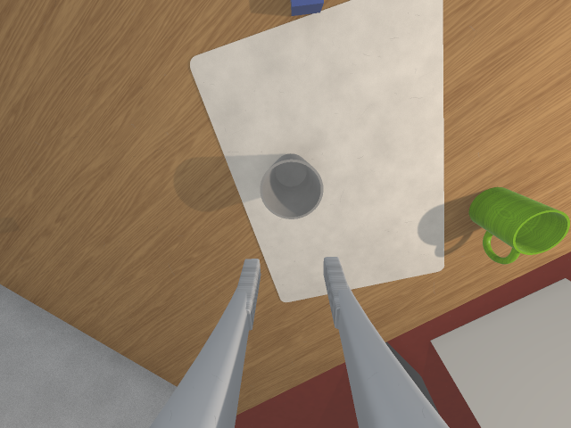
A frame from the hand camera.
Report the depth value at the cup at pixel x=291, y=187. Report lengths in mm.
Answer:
369 mm
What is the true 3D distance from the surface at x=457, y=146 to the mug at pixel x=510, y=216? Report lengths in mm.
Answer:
116 mm
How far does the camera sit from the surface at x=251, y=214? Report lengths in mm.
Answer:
397 mm
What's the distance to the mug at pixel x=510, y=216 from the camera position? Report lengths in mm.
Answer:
323 mm
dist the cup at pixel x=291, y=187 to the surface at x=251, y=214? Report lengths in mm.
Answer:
82 mm
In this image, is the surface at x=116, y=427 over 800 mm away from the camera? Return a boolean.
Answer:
false
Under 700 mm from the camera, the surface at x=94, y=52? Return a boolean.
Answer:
true
